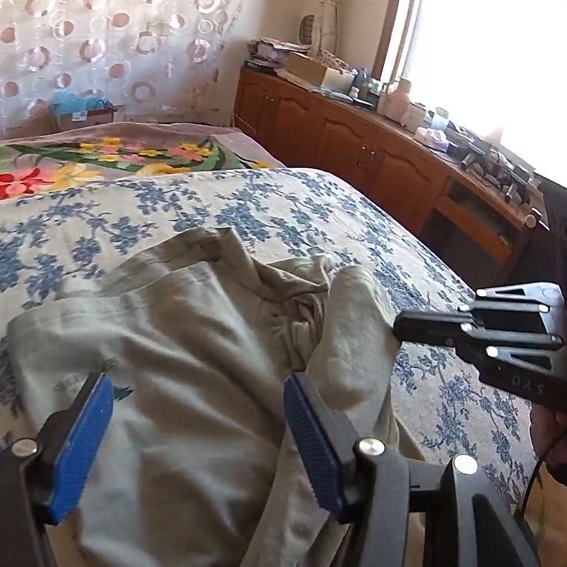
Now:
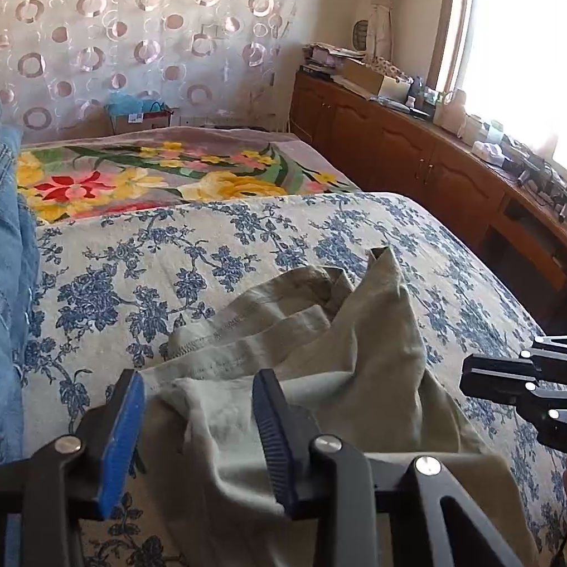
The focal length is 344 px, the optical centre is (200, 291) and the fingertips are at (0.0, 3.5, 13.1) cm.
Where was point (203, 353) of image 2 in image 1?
[85, 302]
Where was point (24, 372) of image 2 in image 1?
out of view
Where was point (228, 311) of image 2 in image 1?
[118, 271]
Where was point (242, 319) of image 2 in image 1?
[130, 277]
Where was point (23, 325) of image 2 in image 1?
out of view
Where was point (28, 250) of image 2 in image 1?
out of view
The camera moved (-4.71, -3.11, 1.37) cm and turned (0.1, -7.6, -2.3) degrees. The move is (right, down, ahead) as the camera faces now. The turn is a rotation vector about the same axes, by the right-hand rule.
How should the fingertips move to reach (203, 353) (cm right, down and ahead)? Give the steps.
Match in image 1: (85, 302)
Lens distortion: small
Corrected for the turn = (85, 302) rotated by (-0.1, 7.6, 2.3) degrees = (133, 299)
Disparity in x = 133 - 203 = -70 px
Pixels from centre = 133 - 200 = -67 px
Depth = (focal length * move right - pixels from centre * move ahead) / disparity = (344 * (-4.71) - (-67) * 1.37) / (-70) = (-1620.24 - (-91.79)) / (-70) = -1528.45 / (-70) = 21.8 cm
Right of the camera = (x - centre x) * depth / focal length = (203 - 200) * 21.8 / 344 = 0.2 cm
Down from the camera = (y - centre y) * depth / focal length = (353 - 291) * 21.8 / 344 = 3.9 cm
From the fingertips = (right, down, depth) - fingertips = (0.2, 3.9, 21.8) - (0.0, 3.5, 13.1) = (0.2, 0.4, 8.7) cm
Would closing now pinch that exact spot? no
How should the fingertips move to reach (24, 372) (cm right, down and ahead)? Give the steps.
Match in image 1: out of view, so can't triangulate
Estimated depth: about 19.5 cm
Right of the camera: about -11.3 cm
Down from the camera: about 5.2 cm
From the fingertips = (right, down, depth) - fingertips = (-11.3, 5.2, 19.5) - (0.0, 3.5, 13.1) = (-11.3, 1.7, 6.4) cm
Would closing now pinch that exact spot? no
